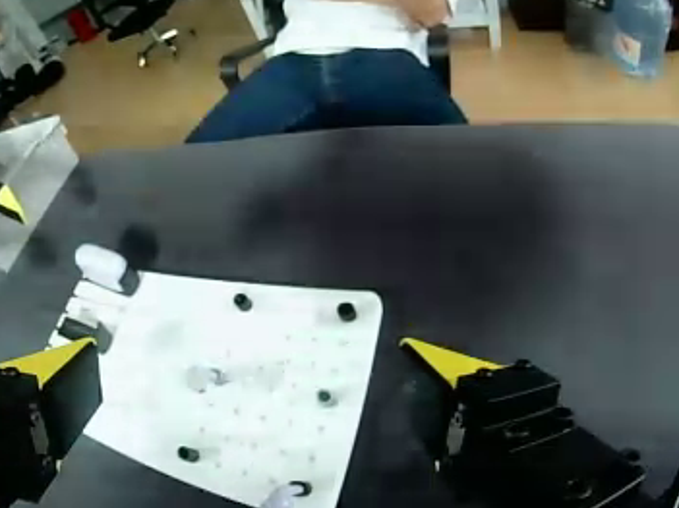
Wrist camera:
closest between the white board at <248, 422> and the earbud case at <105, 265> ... The white board.
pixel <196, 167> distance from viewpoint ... 0.428 metres.
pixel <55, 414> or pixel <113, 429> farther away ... Pixel <113, 429>.
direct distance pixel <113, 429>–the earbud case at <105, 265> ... 0.142 metres.
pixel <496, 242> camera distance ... 0.291 metres.
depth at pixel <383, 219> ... 0.327 metres.
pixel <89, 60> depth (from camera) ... 3.150 metres.
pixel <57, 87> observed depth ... 3.036 metres.
